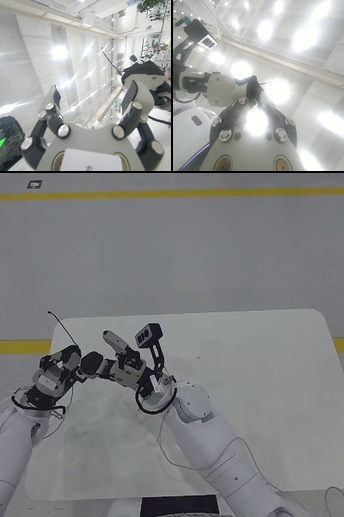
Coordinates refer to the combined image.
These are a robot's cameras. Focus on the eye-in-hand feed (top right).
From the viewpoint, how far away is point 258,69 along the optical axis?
3080mm

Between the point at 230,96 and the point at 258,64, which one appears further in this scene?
the point at 258,64

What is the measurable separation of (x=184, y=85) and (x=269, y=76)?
2.847 metres

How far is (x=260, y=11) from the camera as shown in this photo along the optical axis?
2.903 metres

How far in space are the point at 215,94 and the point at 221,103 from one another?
0.075 feet

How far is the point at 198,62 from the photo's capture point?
4.513 metres

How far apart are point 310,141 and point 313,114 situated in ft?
2.385

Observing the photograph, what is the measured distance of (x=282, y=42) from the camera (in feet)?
9.030

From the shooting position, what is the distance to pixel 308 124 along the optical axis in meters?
2.104

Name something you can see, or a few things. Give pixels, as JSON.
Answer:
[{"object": "zip tie", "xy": [268, 83]}]

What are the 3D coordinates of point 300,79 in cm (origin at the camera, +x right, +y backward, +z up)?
(147.9, -264.8, 22.9)

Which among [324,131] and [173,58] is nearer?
[173,58]

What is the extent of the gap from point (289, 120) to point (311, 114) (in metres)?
2.617

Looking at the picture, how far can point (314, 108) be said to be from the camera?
83.75 inches

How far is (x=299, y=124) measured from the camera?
2.197 meters

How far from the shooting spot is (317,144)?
2.020 meters

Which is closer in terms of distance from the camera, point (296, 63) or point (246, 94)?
point (246, 94)

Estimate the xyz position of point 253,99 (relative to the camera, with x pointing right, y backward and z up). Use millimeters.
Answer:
(-9, -131, -25)
